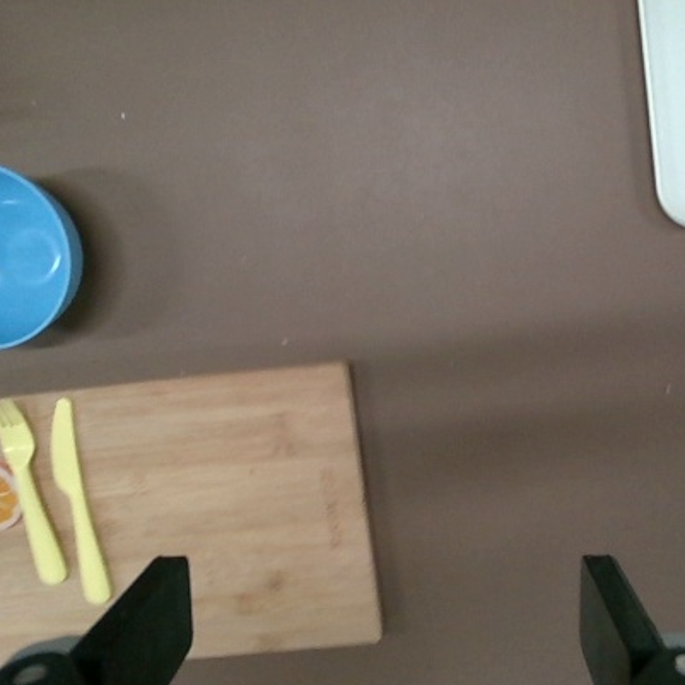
Question: need to line the fingers up with the wooden cutting board located at <231, 474>, which way, left or right? Answer in a sentence.
Answer: The answer is left.

Question: In this picture, how far from the camera is the wooden cutting board located at <231, 474>? Report lengths in millimetres. Tell me briefly.
Answer: About 529 millimetres.

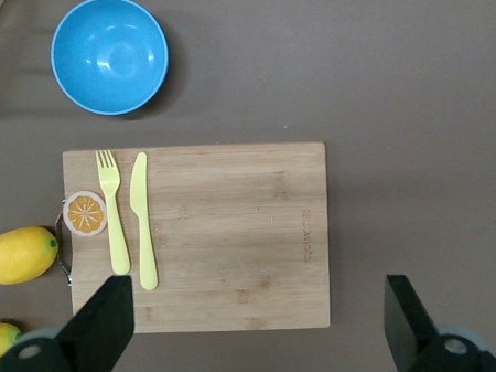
Question: need to line the fingers up with the orange slice located at <83, 209>, which way, left or right? Answer in a sentence.
Answer: The answer is left.

Question: In this picture, how far from the camera is the wooden cutting board located at <237, 211>? Report lengths in millimetres. Tell me briefly.
Answer: About 534 millimetres.

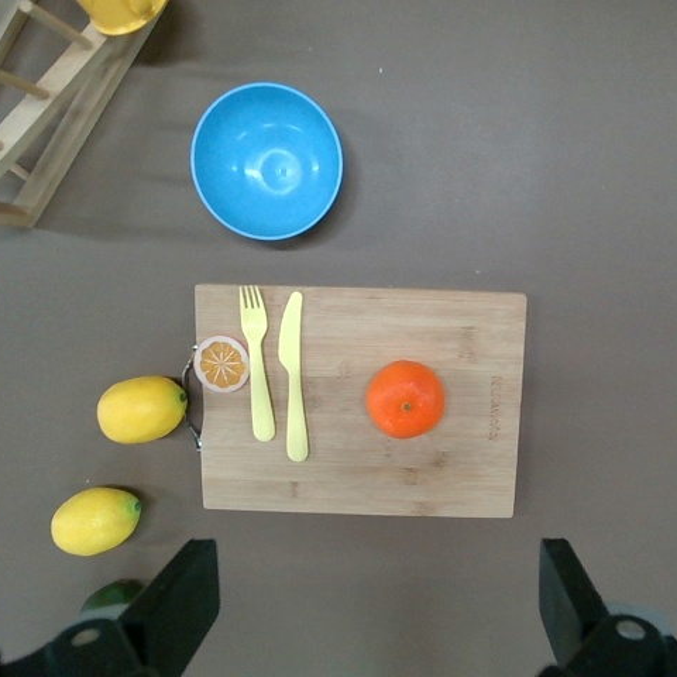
Question: need to line the fingers up with the cutting board located at <456, 471>, which way, left or right? Answer in a sentence.
Answer: The answer is right.

Question: In this picture, how far from the camera is the fork located at <255, 323>? Report lengths in millimetres. Tell me briefly.
Answer: About 538 millimetres.

